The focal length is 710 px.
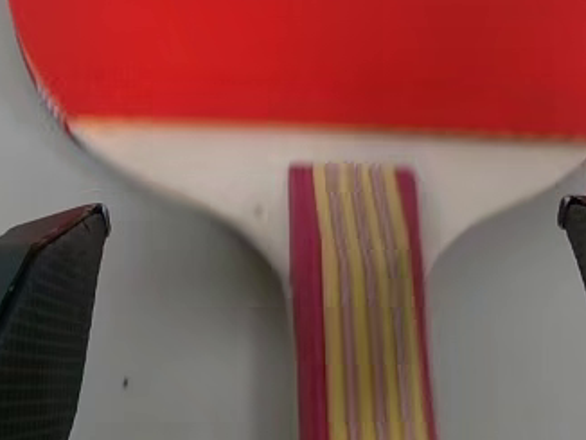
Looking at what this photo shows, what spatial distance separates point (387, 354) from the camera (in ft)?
0.447

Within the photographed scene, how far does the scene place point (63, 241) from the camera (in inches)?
3.30

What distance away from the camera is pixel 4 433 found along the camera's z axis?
0.068 meters

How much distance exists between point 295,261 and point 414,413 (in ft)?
0.117

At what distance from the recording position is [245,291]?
15.1cm

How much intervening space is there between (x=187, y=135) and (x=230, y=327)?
1.66 inches

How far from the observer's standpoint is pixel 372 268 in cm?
14.2

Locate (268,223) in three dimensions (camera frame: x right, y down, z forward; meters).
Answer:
(-0.005, 0.001, 0.150)

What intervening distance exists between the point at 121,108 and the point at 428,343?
0.080 m

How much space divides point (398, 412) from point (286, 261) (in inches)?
1.41

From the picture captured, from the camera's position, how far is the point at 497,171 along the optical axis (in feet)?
0.544

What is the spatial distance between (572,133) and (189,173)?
0.093 metres

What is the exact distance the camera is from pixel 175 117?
6.06 inches

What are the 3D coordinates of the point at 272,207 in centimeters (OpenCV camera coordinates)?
(-0.5, -0.3, 15.2)

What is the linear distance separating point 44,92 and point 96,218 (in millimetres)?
62

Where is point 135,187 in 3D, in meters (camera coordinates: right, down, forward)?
(-0.034, -0.007, 0.152)

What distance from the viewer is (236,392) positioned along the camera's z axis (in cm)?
14.2

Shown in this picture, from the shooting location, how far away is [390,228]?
0.147 m
